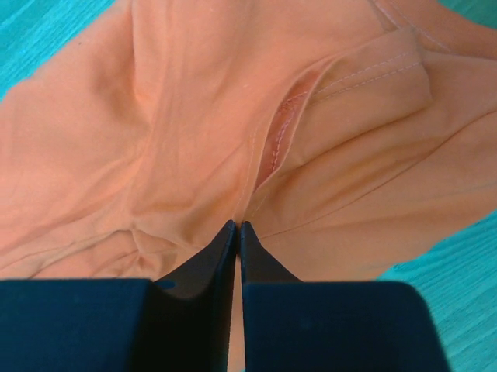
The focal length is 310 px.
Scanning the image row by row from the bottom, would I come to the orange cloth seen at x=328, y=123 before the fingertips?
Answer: No.
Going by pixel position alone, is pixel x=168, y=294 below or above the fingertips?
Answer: Below.
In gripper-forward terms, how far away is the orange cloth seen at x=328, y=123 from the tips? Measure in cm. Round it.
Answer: 5 cm.
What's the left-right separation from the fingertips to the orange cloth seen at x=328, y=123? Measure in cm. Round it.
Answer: 5 cm right.
